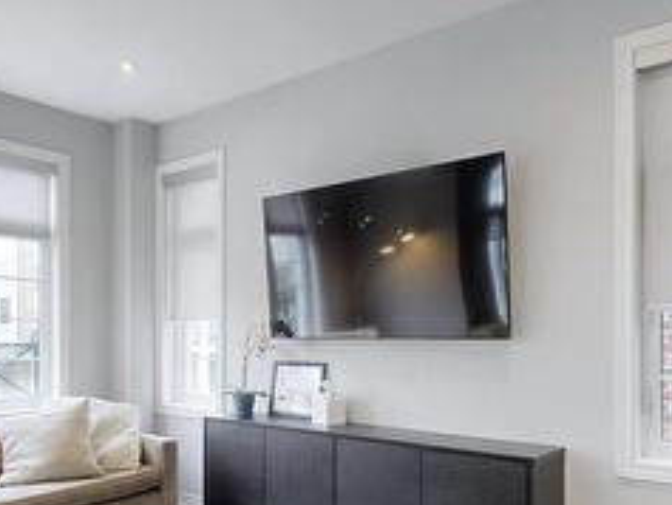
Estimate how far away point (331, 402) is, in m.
3.669
